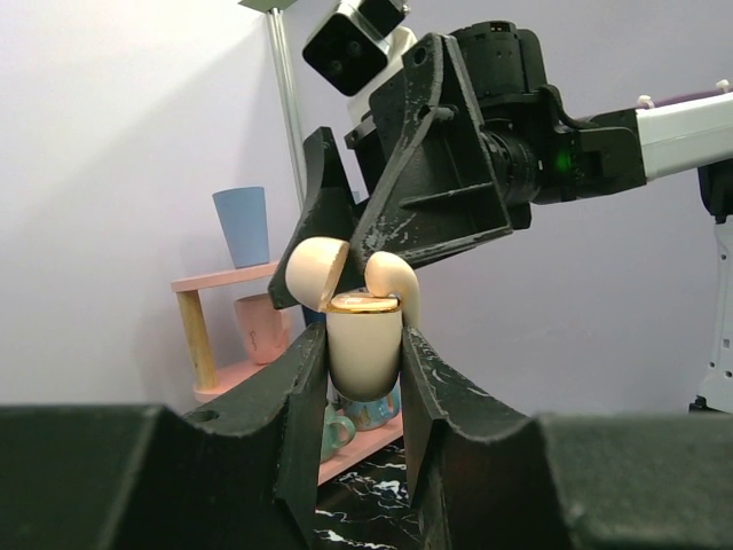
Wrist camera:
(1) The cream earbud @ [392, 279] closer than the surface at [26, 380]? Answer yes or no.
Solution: yes
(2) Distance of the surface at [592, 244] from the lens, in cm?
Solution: approximately 75.9 cm
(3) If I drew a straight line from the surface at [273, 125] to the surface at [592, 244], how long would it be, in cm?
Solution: approximately 71.5 cm
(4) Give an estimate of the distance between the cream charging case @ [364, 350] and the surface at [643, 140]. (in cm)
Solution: approximately 31.9 cm
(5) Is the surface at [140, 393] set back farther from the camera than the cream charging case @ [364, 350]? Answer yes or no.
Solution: yes
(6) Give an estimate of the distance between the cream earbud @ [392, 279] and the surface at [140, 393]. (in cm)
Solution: approximately 73.1 cm
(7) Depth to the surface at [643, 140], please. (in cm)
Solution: approximately 33.2 cm
